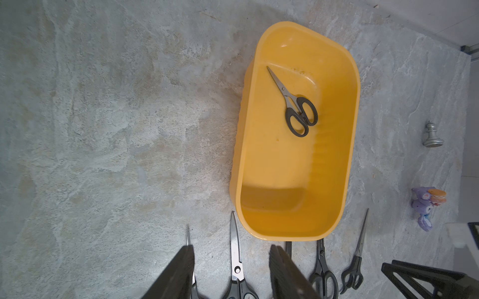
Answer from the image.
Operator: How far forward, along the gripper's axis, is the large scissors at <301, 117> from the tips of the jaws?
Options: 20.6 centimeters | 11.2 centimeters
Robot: 20.6 centimeters
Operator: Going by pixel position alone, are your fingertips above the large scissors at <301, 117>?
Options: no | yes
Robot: no
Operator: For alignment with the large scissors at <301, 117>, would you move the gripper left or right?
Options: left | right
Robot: right
